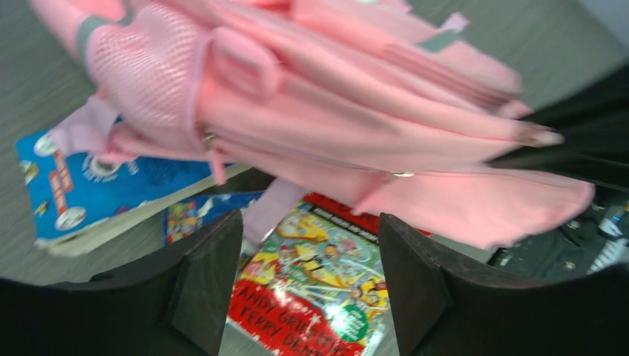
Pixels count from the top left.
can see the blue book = Yes
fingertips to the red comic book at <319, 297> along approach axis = 1.0 inches
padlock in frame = No
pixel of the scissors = No scissors visible
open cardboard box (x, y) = Can't see any open cardboard box
